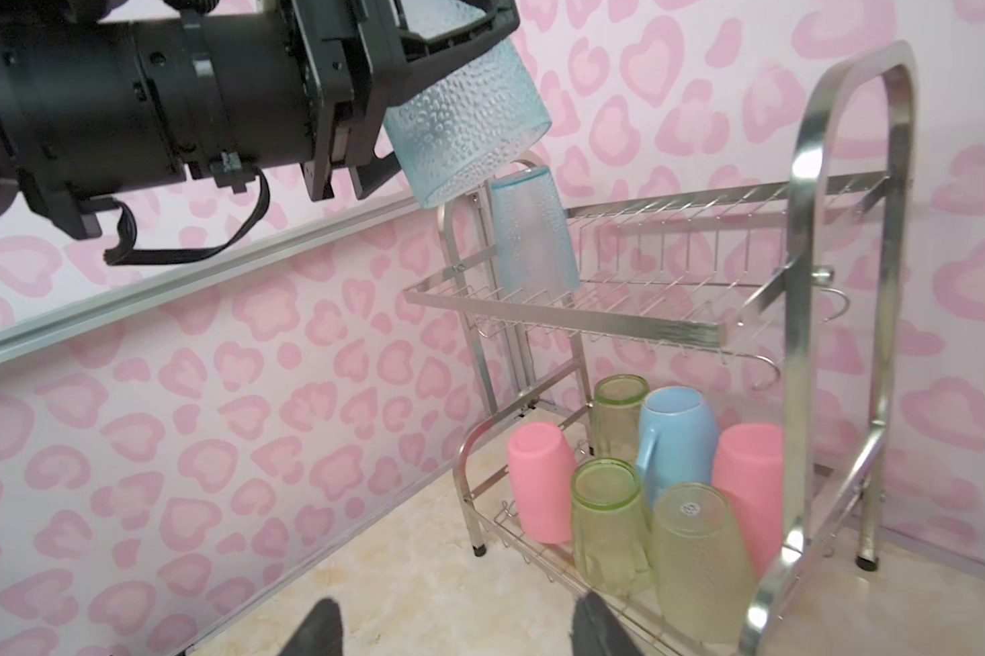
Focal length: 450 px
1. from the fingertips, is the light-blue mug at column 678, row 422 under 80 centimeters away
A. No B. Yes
B. Yes
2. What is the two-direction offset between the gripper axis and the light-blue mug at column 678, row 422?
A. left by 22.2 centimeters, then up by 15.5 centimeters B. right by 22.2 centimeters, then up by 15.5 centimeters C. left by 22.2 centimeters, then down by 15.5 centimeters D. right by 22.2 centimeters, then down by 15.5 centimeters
D. right by 22.2 centimeters, then down by 15.5 centimeters
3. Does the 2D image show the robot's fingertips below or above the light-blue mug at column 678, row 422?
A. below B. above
A. below
